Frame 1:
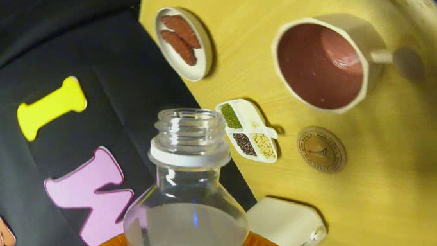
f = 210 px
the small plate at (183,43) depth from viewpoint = 45.6 centimeters
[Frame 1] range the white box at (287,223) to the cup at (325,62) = 34.5 centimeters
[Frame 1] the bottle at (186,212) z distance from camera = 8.7 centimeters
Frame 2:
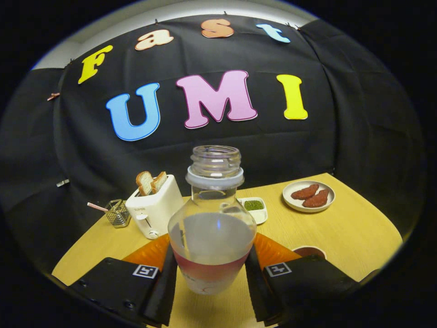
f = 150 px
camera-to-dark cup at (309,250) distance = 18.2 centimeters
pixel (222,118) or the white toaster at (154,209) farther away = pixel (222,118)
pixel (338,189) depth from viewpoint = 44.3 centimeters
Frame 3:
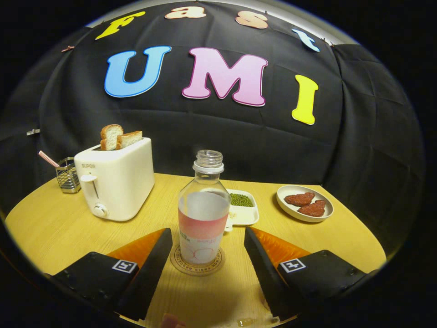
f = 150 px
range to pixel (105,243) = 17.4 centimeters
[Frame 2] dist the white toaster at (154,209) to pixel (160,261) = 28.5 centimeters
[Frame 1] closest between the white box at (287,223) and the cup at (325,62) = the cup
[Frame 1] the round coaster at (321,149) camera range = 33.1 centimeters
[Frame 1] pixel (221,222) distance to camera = 9.0 centimeters
